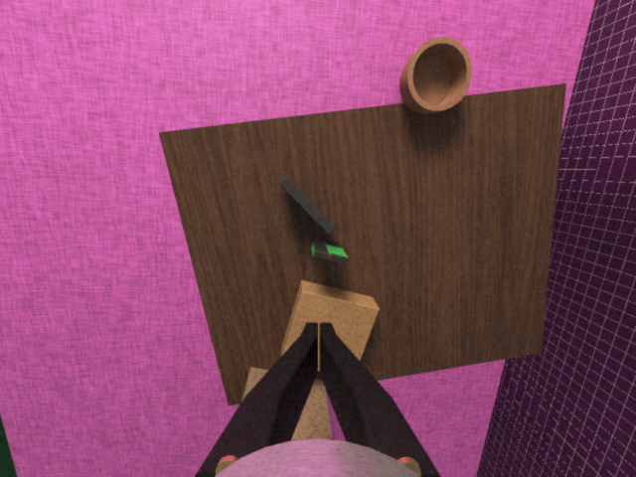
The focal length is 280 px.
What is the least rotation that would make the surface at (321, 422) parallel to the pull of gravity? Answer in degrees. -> 0°
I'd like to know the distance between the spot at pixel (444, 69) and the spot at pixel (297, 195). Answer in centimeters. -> 17.2 centimeters
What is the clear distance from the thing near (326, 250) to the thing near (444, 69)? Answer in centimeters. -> 13.7 centimeters
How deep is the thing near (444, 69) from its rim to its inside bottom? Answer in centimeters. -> 2.1 centimeters
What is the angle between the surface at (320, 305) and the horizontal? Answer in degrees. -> 0°
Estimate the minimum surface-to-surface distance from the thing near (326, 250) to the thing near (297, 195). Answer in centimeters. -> 1.1 centimeters
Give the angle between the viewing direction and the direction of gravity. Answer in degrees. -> 15°
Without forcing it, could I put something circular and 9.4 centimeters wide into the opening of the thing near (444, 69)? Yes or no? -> no
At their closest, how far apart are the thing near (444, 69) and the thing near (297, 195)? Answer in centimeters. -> 12.0 centimeters
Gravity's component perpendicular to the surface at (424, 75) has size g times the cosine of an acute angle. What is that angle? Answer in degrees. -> 0°
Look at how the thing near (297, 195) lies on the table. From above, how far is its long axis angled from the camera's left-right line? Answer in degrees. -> 46°
